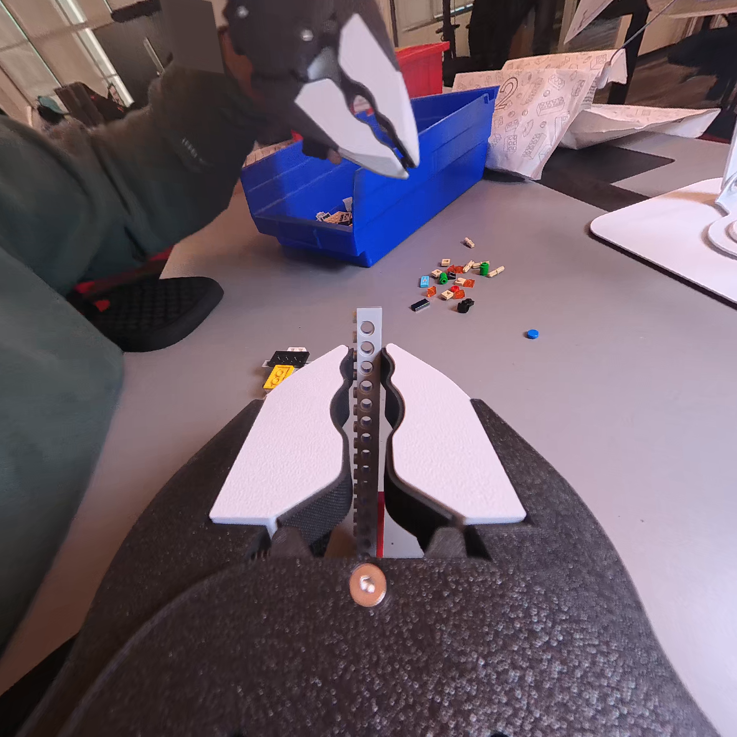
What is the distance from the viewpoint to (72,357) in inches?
10.45

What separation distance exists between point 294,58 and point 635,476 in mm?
326

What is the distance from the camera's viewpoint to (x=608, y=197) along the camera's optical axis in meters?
0.349

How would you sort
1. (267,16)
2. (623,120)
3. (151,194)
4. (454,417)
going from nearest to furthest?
(454,417) < (267,16) < (151,194) < (623,120)

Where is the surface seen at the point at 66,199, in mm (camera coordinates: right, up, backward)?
(-299, 167, -306)

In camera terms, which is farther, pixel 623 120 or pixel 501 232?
pixel 623 120

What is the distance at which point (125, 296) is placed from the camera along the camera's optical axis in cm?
41.1

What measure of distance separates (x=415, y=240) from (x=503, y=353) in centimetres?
21.4

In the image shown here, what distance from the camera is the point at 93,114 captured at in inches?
123.16

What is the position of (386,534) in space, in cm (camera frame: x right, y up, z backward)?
(1.0, -9.0, -16.9)

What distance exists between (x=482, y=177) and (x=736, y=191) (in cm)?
27.9

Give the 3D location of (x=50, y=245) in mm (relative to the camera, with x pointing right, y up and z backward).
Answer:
(-314, 121, -306)

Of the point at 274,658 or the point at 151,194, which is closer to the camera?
the point at 274,658

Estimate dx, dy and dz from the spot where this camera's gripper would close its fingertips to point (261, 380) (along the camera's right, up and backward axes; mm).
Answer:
(-94, -19, -129)

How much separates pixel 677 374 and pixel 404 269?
0.798 ft

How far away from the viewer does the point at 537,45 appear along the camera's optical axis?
2.888 metres

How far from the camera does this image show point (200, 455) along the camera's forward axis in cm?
7.7

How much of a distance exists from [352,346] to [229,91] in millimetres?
244

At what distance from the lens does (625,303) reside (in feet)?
0.789

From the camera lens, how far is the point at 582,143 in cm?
43.9

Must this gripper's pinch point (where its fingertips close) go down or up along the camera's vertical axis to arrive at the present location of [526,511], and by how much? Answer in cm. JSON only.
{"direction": "down", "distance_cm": 3.8}

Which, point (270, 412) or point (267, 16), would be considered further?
point (267, 16)

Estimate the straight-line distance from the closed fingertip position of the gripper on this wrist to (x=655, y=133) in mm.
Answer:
595

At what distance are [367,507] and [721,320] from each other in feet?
0.886

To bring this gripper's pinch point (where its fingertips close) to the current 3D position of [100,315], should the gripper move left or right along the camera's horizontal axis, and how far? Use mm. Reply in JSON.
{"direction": "left", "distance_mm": 338}

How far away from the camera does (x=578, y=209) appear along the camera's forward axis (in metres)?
0.347

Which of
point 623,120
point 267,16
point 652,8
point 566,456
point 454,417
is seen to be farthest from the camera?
point 623,120
